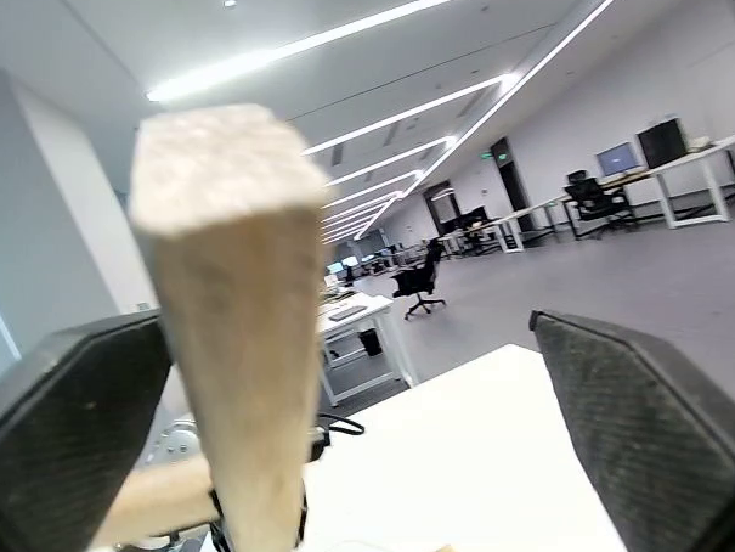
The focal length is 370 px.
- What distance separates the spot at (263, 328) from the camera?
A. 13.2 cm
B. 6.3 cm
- B
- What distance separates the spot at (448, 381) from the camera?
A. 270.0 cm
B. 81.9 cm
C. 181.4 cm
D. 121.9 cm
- B
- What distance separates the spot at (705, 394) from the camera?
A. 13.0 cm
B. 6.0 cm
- B
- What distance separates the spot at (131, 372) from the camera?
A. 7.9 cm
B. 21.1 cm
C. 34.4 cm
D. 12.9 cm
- A
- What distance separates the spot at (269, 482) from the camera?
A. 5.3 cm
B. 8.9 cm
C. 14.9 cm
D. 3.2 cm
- B
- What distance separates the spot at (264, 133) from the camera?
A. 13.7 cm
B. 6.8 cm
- B
